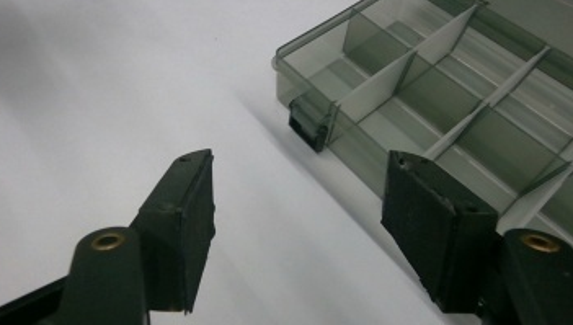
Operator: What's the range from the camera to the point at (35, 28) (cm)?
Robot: about 26 centimetres
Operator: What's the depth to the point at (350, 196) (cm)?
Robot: about 21 centimetres
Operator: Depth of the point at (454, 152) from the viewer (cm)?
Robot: about 22 centimetres
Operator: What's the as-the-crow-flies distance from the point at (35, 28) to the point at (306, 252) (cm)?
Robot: about 26 centimetres
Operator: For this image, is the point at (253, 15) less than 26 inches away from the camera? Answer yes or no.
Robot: yes
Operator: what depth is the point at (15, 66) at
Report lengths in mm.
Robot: about 241 millimetres
